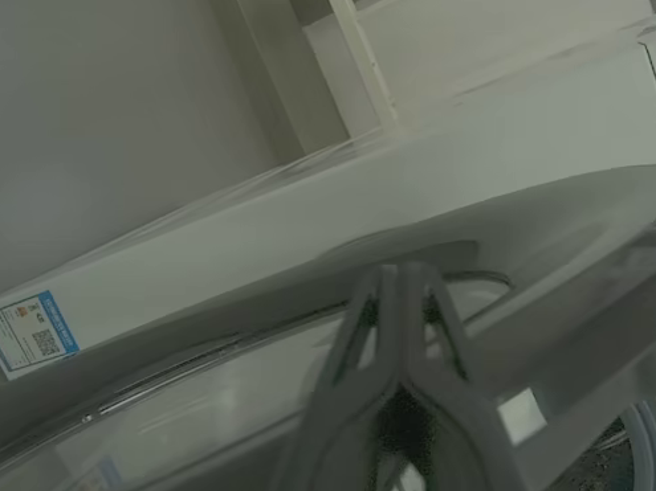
The distance from the camera to point (615, 134) is 0.418 meters.
Point (179, 277) and point (502, 168) differ in depth, and the closer of them is point (502, 168).
The depth at point (604, 148) is 0.423 meters.
